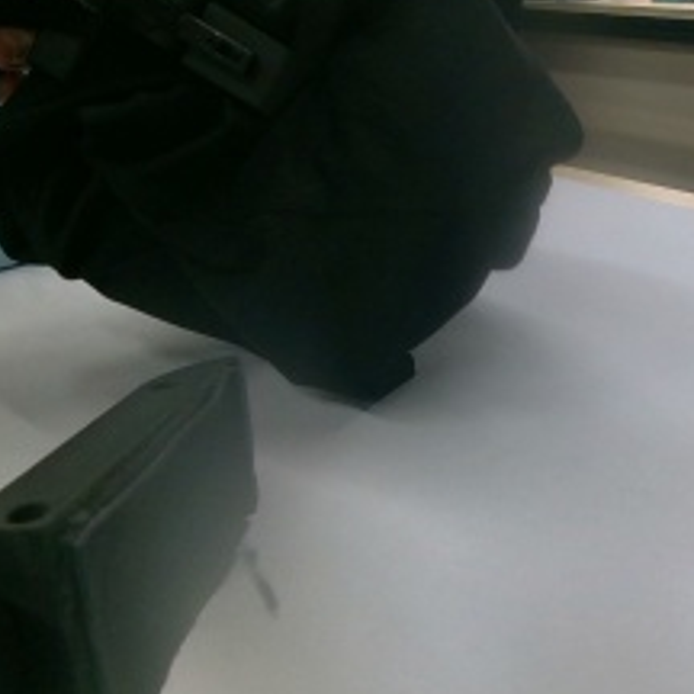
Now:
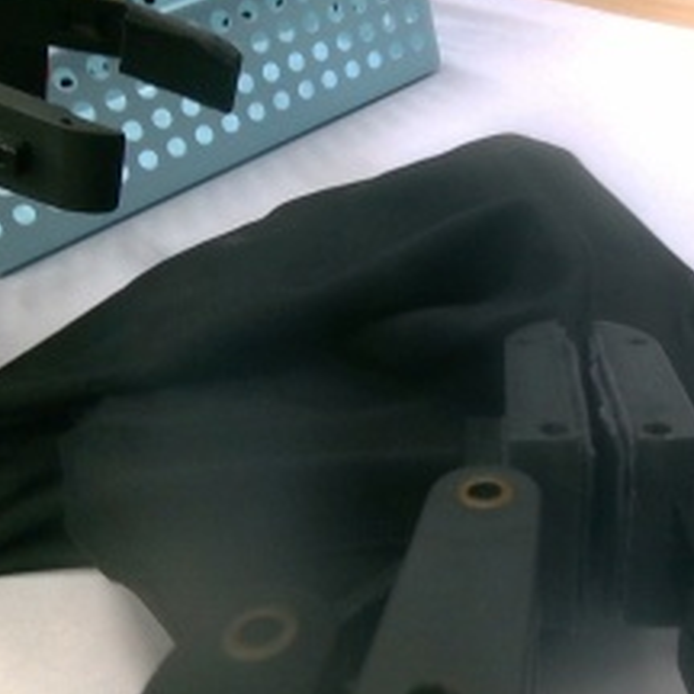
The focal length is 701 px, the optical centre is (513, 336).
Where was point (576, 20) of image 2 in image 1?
hidden
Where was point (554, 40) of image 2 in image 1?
hidden
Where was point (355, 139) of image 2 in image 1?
hidden
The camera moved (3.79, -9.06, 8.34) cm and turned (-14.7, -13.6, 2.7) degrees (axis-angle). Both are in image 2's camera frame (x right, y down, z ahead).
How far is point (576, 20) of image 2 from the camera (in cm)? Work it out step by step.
In image 1: hidden, so can't triangulate
Depth by eye ≈ 45.0 cm
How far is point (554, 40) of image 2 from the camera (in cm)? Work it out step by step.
In image 1: hidden, so can't triangulate
Depth by eye ≈ 43.3 cm
